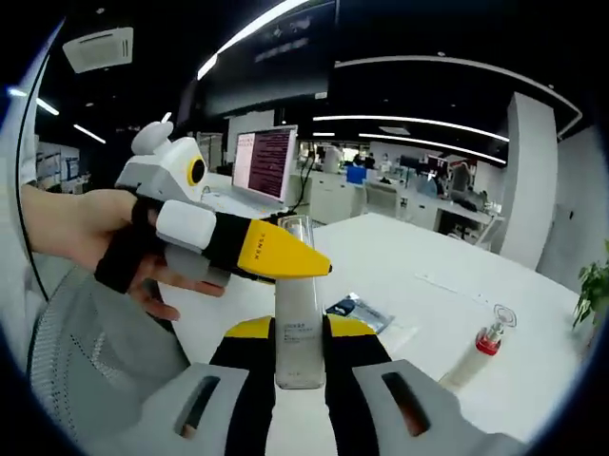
Input: How far does the point at (442, 185) lie from the point of view of this shot (meters)?
Output: 2.86 m
Input: distance the point at (267, 121) and the point at (429, 241)
Measure in meters.
Output: 4.83 m
Input: Tell me how far it is between the point at (257, 217) and the point at (312, 215). Measure in meters.
Output: 2.87 m
Input: From the camera, how far is the point at (252, 144) (meters)?
Output: 0.66 m
Input: In this picture, how far from the camera is the point at (257, 217) (meters)?
Output: 0.53 m
Input: Can you tell me whether the point at (429, 241) or the point at (267, 121) is closer to the camera?
Output: The point at (429, 241)
